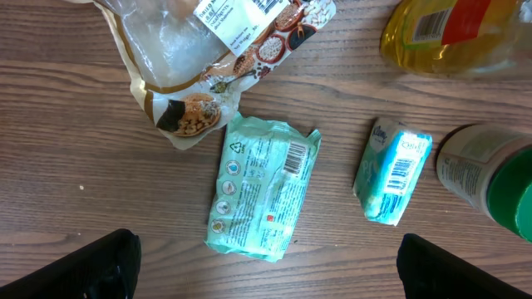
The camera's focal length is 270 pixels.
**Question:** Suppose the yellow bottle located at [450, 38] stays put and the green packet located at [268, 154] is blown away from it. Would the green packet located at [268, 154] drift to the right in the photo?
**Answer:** no

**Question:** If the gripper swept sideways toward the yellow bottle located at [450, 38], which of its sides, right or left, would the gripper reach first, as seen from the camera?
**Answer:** left

